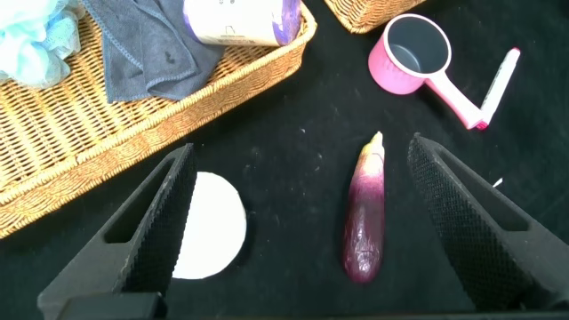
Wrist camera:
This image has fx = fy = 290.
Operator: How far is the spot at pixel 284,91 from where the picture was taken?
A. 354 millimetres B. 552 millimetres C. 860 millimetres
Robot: A. 354 millimetres
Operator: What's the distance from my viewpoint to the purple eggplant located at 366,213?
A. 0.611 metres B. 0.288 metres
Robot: B. 0.288 metres
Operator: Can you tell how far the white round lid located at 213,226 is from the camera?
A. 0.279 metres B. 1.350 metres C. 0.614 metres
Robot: A. 0.279 metres
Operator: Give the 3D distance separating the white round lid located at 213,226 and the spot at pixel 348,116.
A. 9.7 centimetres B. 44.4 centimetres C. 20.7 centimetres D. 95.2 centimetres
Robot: C. 20.7 centimetres
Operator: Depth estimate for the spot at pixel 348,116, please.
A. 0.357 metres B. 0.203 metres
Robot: A. 0.357 metres
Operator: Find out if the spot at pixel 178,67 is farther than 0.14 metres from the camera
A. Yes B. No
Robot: A. Yes
